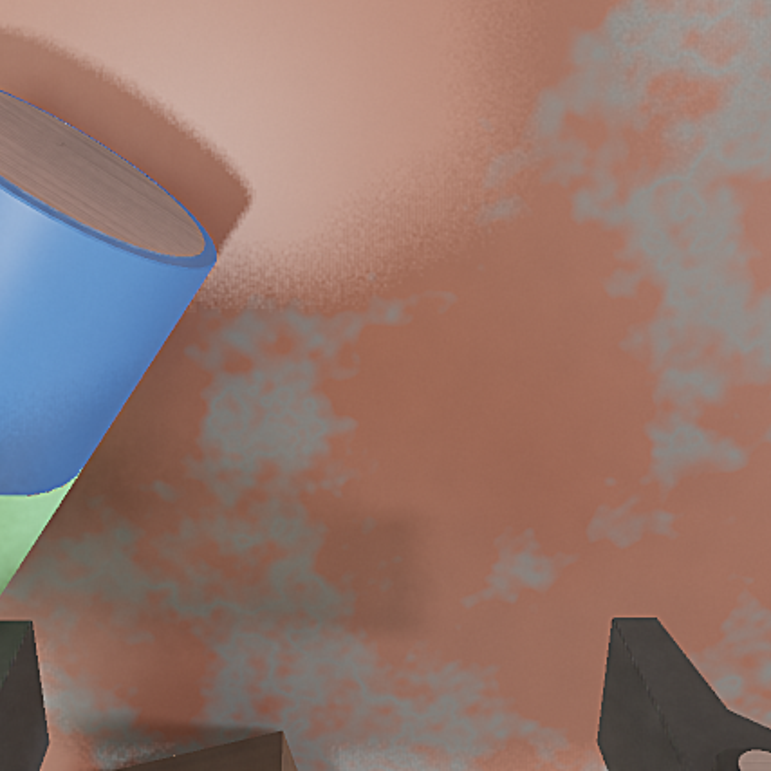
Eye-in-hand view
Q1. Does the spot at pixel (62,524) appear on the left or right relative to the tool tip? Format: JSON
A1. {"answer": "left"}

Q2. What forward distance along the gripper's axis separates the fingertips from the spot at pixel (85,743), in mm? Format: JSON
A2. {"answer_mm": 16}

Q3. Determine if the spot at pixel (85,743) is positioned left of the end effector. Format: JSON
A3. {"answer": true}

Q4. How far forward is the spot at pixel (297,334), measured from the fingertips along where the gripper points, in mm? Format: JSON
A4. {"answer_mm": 18}

